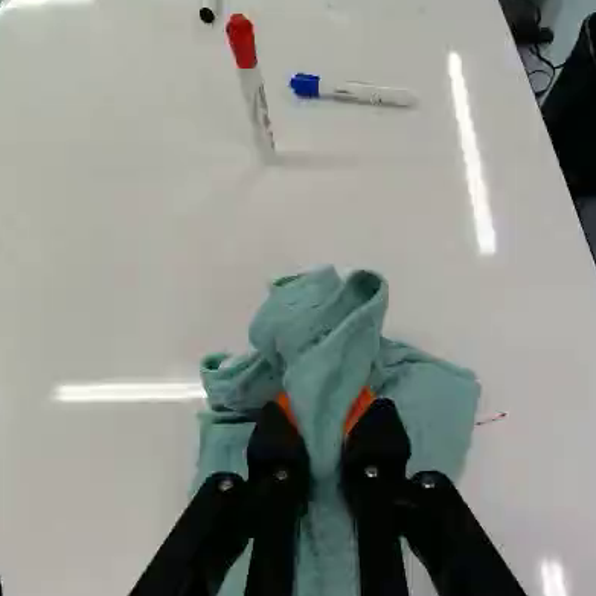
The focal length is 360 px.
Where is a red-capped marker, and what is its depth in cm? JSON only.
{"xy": [240, 29], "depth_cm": 23.5}
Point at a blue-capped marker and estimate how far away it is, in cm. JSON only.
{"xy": [311, 87], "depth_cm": 36.0}
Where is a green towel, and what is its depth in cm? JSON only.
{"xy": [314, 334], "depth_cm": 13.8}
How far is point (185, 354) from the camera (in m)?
0.28
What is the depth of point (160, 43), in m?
0.40
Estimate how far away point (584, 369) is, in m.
0.28
